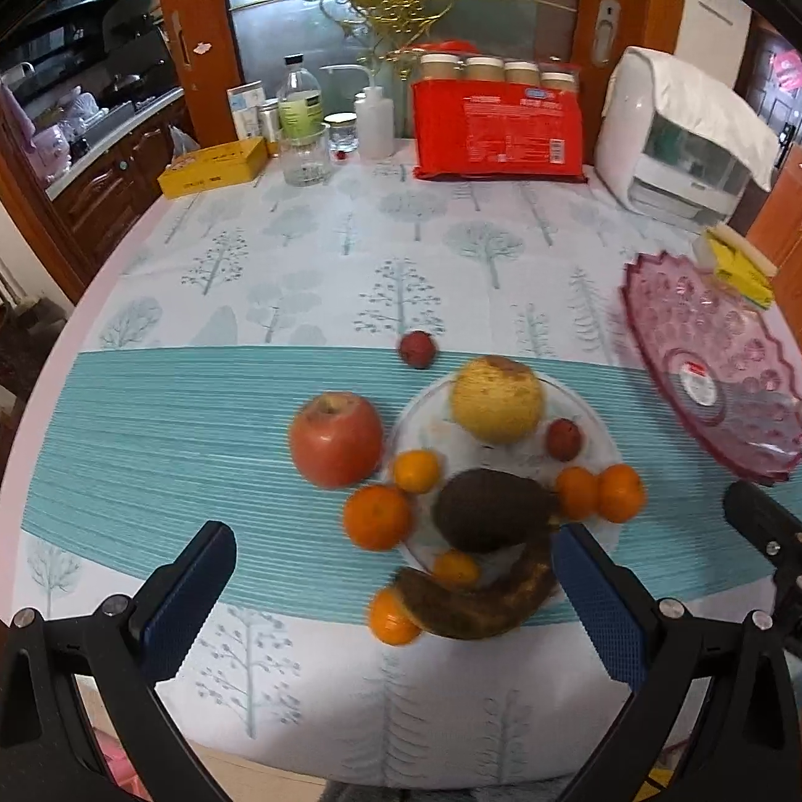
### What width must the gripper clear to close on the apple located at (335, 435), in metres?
0.065 m.

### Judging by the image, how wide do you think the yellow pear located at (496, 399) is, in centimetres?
6.7 cm.

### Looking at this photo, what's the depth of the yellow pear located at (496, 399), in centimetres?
25.0 cm.

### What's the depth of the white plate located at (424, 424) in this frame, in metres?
0.301 m.

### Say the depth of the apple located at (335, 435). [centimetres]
24.1 cm.

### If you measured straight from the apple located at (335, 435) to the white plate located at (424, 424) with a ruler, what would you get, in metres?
0.087 m.

